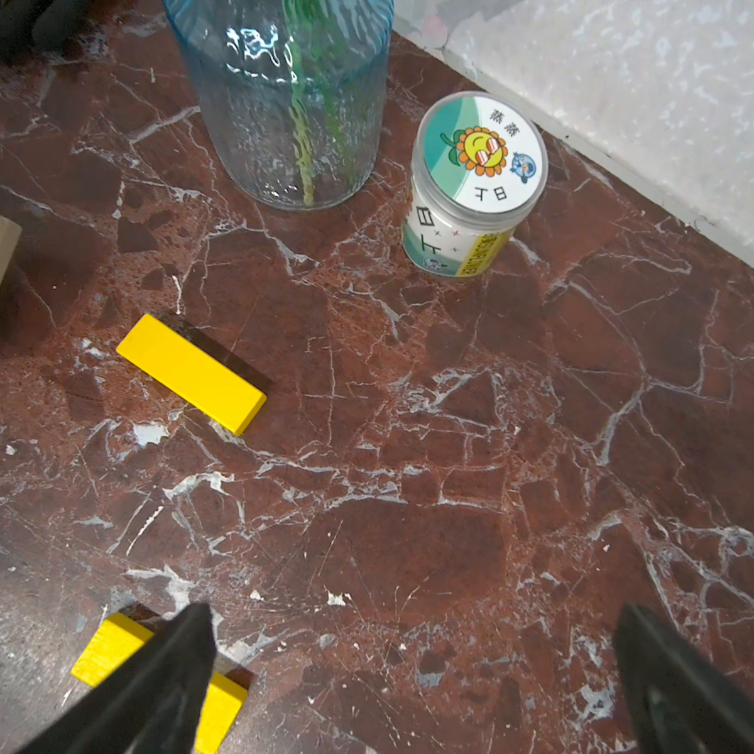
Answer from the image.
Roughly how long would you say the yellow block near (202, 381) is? 0.093 m.
